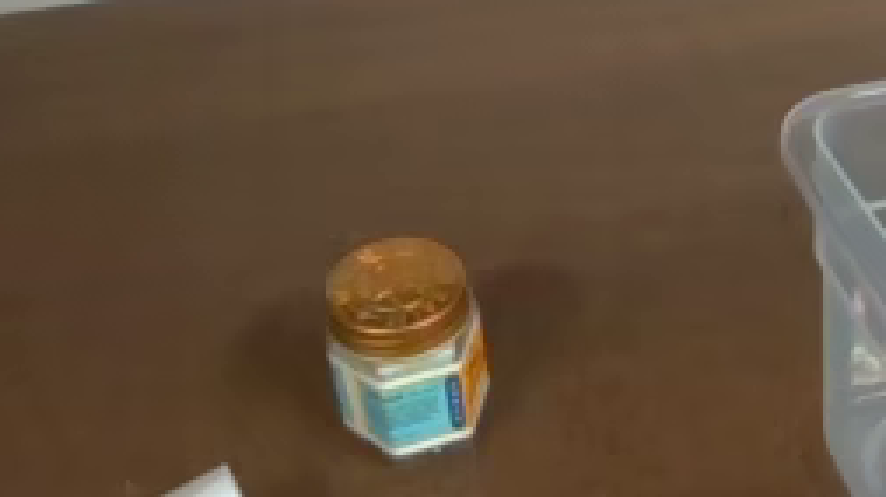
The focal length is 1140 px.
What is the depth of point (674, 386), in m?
0.33
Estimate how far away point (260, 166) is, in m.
0.47
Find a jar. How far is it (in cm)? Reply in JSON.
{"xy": [411, 376], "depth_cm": 30.8}
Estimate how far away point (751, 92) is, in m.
0.47
